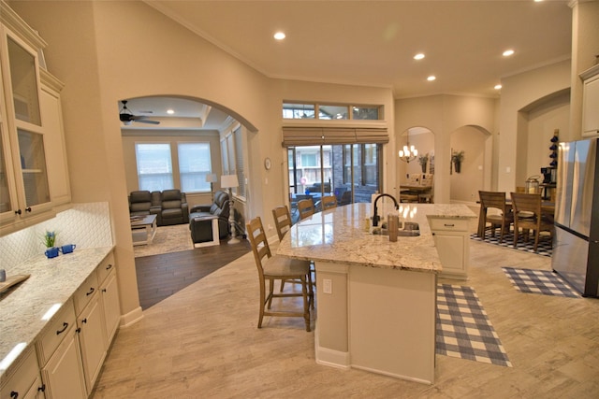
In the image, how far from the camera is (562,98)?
18.5 feet

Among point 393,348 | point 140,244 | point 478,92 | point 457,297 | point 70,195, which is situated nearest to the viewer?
point 393,348

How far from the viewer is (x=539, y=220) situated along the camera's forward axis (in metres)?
4.54

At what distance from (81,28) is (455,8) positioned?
4056 millimetres

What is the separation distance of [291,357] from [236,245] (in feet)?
12.3

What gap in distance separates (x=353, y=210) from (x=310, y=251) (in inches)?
74.7

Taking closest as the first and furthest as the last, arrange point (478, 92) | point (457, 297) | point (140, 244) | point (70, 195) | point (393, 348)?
point (393, 348)
point (70, 195)
point (457, 297)
point (140, 244)
point (478, 92)

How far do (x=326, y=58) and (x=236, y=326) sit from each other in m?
4.39

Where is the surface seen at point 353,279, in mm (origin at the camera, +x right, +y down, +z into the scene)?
(388, 580, 2078)

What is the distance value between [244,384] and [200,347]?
0.66m

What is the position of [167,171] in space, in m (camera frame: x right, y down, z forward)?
(-4.40, -0.93, 9.59)

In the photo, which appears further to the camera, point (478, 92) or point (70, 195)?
point (478, 92)

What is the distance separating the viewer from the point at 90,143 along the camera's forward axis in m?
2.68

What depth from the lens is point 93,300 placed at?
2.12 m

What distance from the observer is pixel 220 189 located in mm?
10008

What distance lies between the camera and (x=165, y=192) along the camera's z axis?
8.83 m

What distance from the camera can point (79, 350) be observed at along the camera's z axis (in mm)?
1814

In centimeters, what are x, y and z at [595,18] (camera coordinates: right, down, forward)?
(347, -212, 338)

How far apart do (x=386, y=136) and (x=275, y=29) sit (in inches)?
151

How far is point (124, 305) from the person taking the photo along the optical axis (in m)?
2.92

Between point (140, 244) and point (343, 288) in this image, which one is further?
point (140, 244)

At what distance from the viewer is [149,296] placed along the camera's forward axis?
362 centimetres

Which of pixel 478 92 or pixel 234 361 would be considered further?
pixel 478 92
